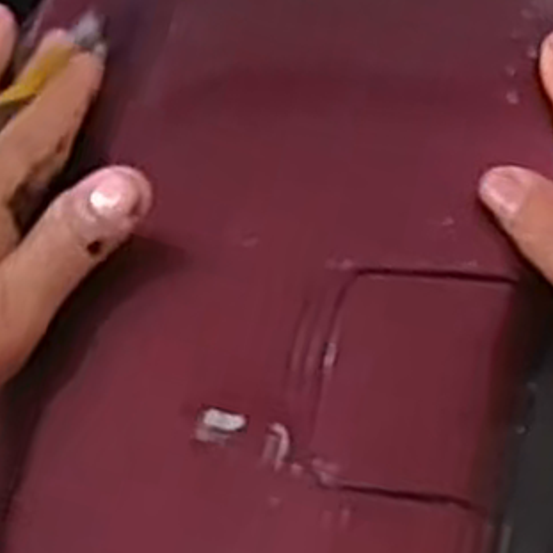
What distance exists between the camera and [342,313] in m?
0.445

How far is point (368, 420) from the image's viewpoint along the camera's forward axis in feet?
1.431

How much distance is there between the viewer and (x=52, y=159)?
479 mm

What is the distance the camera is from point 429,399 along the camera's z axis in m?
0.439

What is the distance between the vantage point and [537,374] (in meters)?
0.444

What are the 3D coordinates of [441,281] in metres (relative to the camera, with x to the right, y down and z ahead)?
(0.054, 0.002, 0.447)

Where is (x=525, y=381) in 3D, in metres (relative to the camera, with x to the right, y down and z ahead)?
(0.081, 0.034, 0.443)

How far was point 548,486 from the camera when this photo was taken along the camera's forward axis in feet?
1.412

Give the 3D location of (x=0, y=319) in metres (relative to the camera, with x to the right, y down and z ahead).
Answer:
(-0.086, 0.013, 0.434)

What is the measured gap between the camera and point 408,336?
1.454 ft

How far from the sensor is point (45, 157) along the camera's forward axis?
475mm

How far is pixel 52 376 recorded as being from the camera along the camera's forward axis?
468 mm
